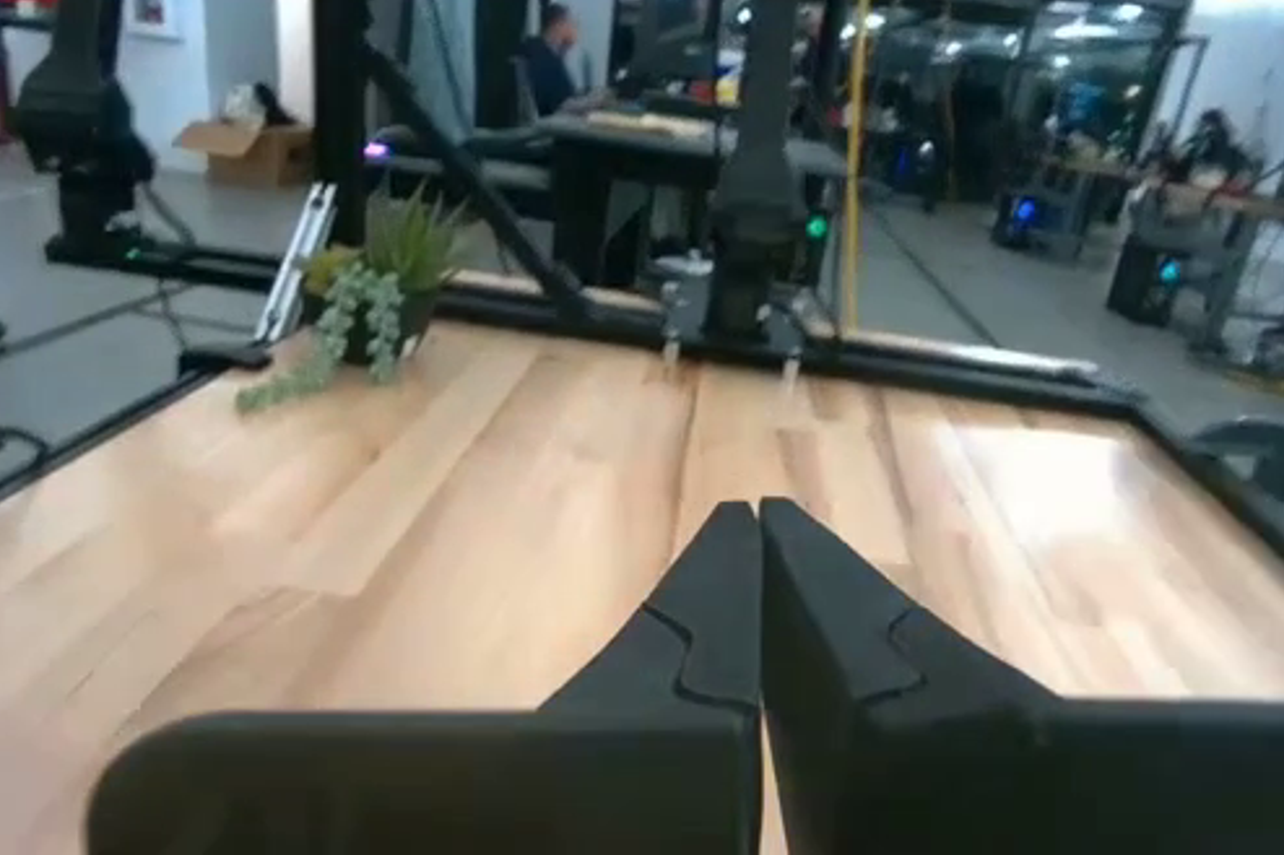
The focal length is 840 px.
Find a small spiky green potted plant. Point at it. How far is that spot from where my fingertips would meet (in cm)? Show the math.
Where the fingertips would meet: pixel (755, 536), depth ≈ 10.9 cm
Small spiky green potted plant: pixel (372, 284), depth ≈ 60.4 cm
Forward = object depth − fingertip depth = 60.4 − 10.9 = 49.5 cm
Right of the fingertips ≈ -22.7 cm
Down from the fingertips ≈ -9.6 cm
Total distance = √(forward² + right² + down²) = √(49.5² + (-22.7)² + (-9.6)²) = 55.3 cm
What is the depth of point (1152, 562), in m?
0.509
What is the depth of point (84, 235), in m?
0.774
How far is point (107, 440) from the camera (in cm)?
48.7
